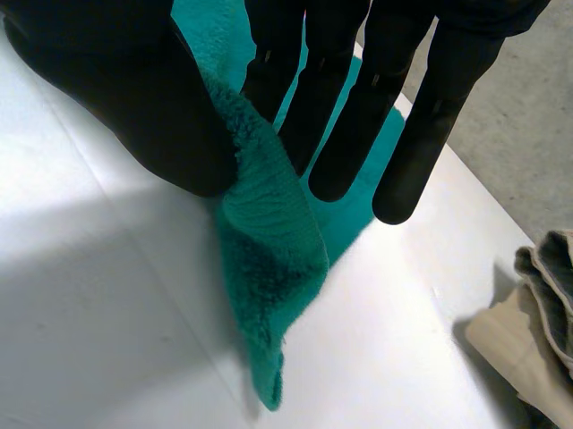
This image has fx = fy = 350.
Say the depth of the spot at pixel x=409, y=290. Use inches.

9.3 in

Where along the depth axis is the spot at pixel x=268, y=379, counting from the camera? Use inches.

5.0 in

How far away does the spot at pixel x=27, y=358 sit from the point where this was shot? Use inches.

4.2 in

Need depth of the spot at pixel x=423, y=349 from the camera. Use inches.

8.3 in

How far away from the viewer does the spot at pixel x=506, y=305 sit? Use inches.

9.8 in

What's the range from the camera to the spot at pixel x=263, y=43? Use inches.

5.0 in

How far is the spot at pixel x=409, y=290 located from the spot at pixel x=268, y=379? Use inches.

5.6 in

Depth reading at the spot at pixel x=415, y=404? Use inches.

7.3 in

